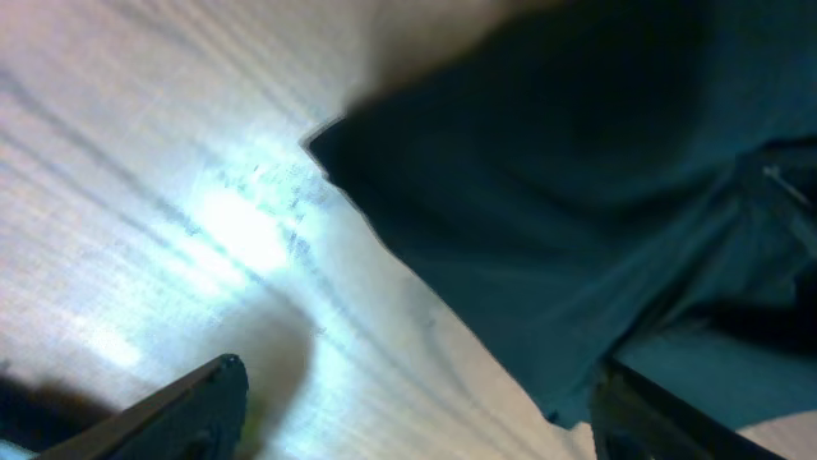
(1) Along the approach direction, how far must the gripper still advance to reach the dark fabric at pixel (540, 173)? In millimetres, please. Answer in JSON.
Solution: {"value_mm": 125}
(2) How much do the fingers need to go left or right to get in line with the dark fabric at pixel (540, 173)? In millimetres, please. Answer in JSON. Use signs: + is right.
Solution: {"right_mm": 64}
